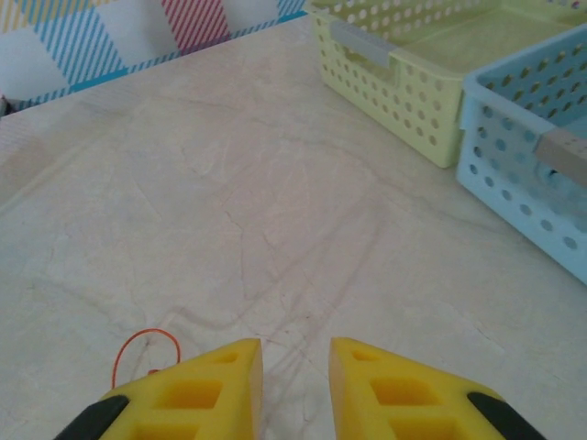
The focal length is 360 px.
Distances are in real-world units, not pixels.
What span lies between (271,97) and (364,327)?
0.930 feet

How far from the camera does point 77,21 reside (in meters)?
0.496

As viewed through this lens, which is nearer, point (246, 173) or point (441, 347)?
point (441, 347)

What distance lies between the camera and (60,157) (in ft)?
1.278

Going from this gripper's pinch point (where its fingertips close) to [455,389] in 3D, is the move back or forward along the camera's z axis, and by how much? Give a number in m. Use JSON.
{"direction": "back", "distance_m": 0.028}

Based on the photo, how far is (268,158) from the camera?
33.0 centimetres

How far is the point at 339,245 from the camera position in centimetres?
25.3

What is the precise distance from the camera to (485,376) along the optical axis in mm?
184

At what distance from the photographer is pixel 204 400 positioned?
0.073 meters

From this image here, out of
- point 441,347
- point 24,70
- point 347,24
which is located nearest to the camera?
point 441,347

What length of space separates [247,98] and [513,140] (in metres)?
0.287

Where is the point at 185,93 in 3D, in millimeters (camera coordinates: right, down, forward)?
(-127, -156, 440)

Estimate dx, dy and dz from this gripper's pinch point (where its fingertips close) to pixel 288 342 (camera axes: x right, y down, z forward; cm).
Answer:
(-0.2, 3.6, 11.9)

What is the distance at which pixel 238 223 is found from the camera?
28.2cm

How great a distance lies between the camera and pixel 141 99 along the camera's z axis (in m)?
0.449

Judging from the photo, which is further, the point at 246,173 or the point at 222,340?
the point at 246,173

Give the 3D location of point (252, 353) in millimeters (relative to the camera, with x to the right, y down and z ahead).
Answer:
(-8, 30, 81)

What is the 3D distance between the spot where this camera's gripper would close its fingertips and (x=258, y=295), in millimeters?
146

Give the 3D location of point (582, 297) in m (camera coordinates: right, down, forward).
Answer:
(0.166, 0.043, 0.202)

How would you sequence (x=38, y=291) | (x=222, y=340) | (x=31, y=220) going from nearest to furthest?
(x=222, y=340)
(x=38, y=291)
(x=31, y=220)

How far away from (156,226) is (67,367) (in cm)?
11.6

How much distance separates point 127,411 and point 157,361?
6.81 inches

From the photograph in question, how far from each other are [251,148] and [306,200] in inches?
3.66

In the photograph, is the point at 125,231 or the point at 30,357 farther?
the point at 125,231

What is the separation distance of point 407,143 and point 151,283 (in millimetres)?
235

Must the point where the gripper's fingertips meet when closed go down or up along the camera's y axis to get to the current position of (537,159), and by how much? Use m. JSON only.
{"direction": "up", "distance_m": 0.067}

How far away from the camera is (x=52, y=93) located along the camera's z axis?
0.544 m
